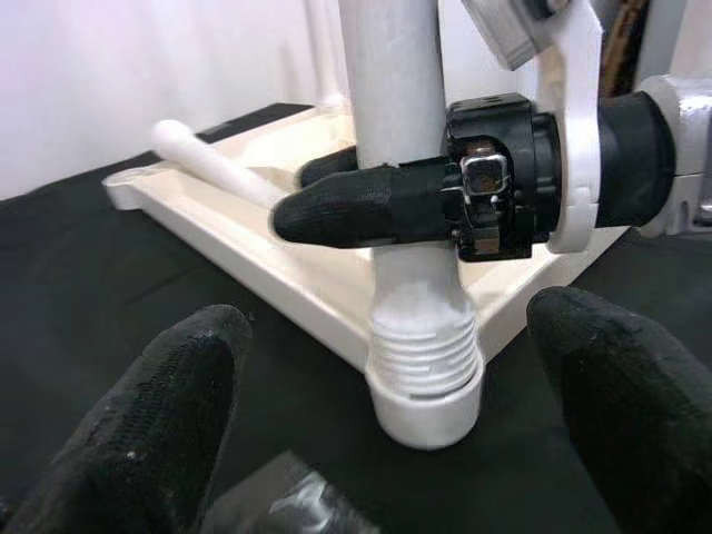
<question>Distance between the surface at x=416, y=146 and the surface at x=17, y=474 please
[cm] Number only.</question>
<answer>24.5</answer>
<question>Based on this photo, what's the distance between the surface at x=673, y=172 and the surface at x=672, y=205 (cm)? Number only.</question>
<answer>1.1</answer>
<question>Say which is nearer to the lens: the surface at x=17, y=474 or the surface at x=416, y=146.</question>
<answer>surface at x=416, y=146</answer>
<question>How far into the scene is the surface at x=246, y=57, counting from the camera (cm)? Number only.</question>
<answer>82.0</answer>
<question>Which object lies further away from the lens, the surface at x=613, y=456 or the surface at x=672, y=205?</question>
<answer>surface at x=672, y=205</answer>
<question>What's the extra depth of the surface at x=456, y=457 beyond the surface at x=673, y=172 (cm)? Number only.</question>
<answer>6.1</answer>
